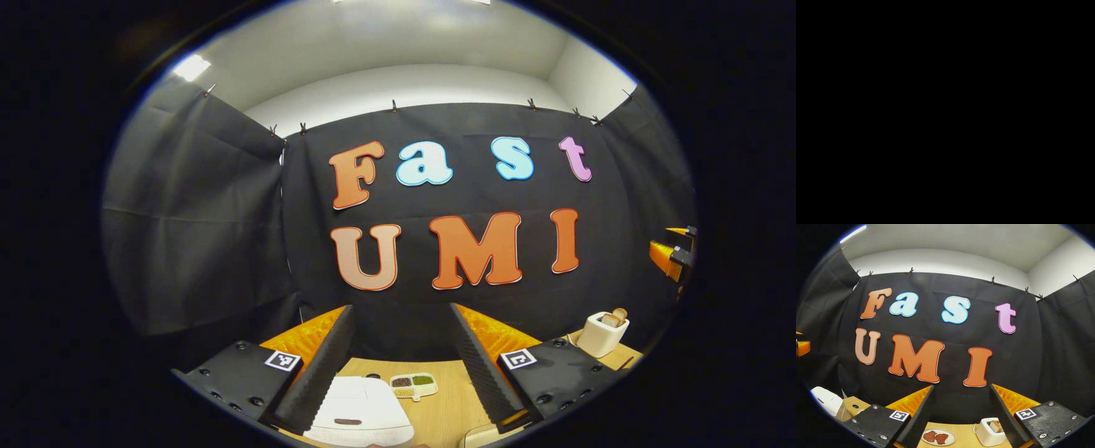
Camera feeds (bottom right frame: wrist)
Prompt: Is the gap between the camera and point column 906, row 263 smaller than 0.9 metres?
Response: No

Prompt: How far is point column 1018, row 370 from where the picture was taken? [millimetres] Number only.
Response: 706

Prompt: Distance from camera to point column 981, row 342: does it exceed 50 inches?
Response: No

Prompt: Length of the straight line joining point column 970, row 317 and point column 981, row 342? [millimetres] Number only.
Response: 229

